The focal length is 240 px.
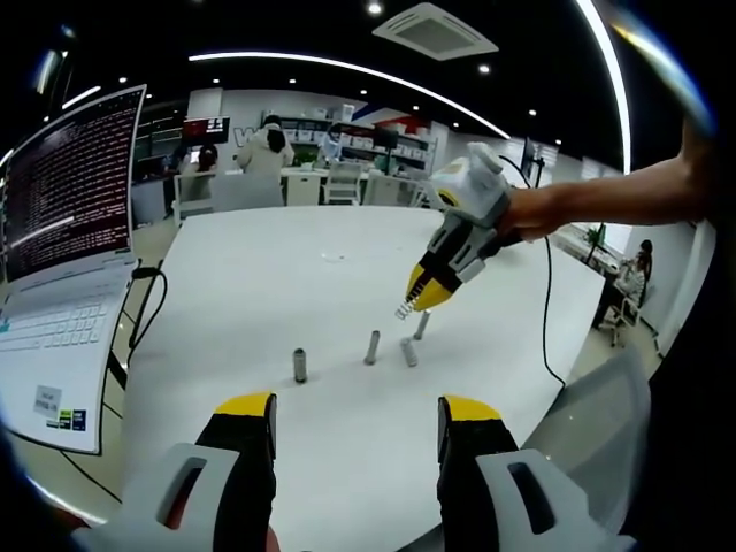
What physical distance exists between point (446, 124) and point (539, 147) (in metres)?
3.026

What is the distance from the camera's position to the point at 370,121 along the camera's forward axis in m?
5.353

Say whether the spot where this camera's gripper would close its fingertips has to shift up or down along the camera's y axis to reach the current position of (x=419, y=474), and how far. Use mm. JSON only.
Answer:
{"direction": "down", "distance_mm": 147}

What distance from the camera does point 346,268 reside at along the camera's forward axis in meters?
0.602

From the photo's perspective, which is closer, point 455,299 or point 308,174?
point 455,299

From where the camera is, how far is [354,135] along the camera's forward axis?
5012 mm

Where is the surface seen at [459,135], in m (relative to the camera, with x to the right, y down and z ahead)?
(3.032, -4.746, 6.063)

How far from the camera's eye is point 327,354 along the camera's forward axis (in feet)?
1.145

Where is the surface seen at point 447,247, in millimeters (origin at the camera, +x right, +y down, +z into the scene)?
(106, -49, 285)

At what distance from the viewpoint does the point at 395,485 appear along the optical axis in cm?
19.0

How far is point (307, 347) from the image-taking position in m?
0.354

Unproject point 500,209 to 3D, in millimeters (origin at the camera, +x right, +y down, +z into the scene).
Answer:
(147, -82, 218)

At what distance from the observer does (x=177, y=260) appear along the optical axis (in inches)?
20.46

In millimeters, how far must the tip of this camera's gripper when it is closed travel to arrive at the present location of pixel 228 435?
74

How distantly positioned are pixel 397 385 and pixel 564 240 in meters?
3.476

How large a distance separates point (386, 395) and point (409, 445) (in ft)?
0.259

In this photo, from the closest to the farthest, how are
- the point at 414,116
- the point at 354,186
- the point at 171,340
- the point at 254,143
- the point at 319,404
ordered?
the point at 319,404 → the point at 171,340 → the point at 254,143 → the point at 354,186 → the point at 414,116

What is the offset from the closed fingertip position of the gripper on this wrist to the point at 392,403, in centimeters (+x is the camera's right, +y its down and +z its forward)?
(3.6, 9.2, 17.3)

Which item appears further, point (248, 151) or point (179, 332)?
point (248, 151)

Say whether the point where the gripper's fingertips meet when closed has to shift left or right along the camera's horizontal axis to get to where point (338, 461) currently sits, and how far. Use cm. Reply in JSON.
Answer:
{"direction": "left", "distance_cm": 2.9}

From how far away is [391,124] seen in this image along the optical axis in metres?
5.565

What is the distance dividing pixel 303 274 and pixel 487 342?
42.0 cm

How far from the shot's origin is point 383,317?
445mm

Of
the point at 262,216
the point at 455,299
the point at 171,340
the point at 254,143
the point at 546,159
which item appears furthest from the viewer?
the point at 546,159

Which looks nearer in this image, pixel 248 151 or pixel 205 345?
pixel 205 345

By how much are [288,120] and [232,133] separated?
54.00 inches

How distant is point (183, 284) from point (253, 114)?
5938 millimetres
